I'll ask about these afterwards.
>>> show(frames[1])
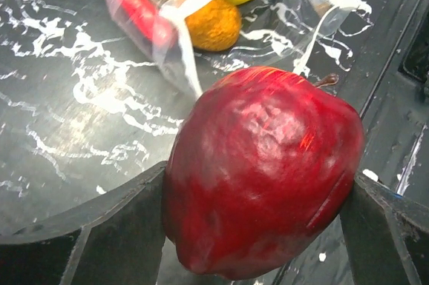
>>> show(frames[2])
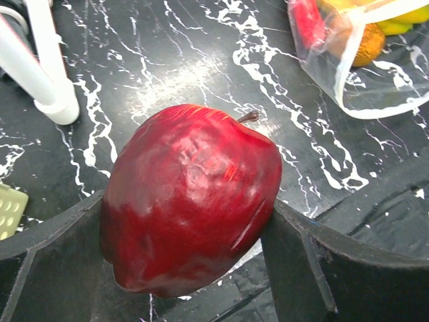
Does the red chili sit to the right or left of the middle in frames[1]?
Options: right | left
left
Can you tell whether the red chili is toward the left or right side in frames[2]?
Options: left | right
right
